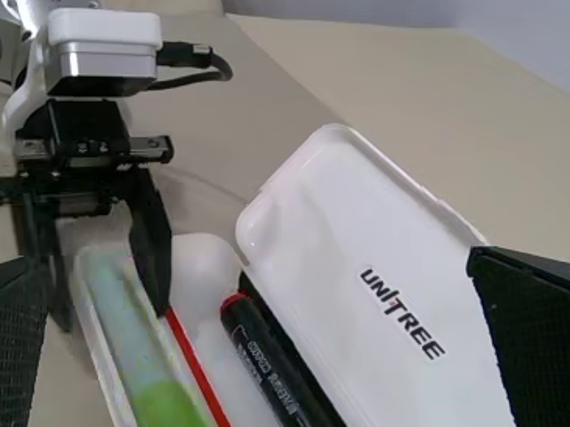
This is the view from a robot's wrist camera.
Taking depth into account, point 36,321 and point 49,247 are 8.1 inches apart.
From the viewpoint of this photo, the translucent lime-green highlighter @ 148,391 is 10.2 inches away.
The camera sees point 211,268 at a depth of 13.6 inches.
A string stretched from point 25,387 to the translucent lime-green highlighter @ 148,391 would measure 7.3 inches.
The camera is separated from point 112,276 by 12.1 inches.
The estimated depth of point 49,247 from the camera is 11.0 inches.
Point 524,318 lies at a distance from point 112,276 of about 9.8 inches.
